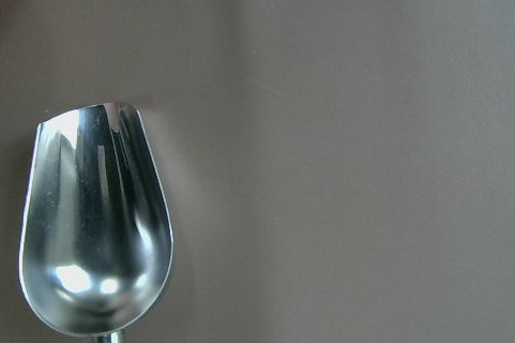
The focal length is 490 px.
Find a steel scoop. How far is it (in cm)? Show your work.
Pixel: (96, 236)
Opposite edges: (19, 248), (172, 258)
Size in the image = √((172 − 19)² + (258 − 248)²) = 153 px
Real size ≈ 9.8 cm
Depth = focal length × real size ÷ size in the image = 490 × 9.8 ÷ 153 = 31.4 cm
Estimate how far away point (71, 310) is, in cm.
30.0
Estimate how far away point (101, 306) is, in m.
0.307
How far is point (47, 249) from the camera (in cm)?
31.1
